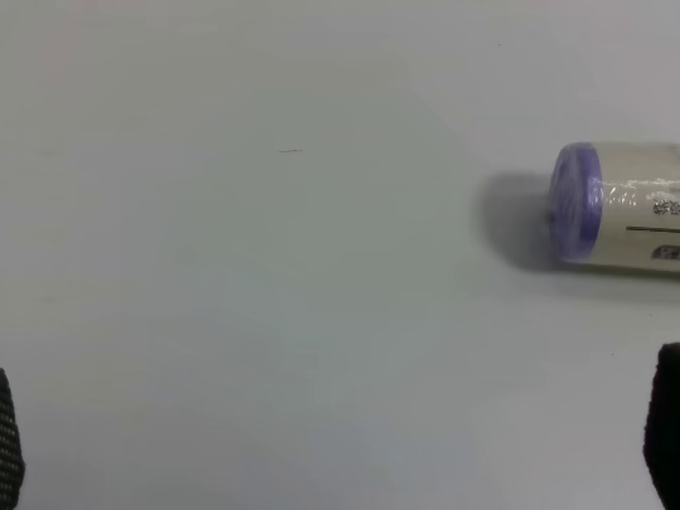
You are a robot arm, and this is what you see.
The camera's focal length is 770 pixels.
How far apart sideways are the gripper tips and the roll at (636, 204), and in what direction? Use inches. Just about 5.9 inches to the right.
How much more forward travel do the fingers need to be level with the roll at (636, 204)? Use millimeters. Something like 234 millimeters.
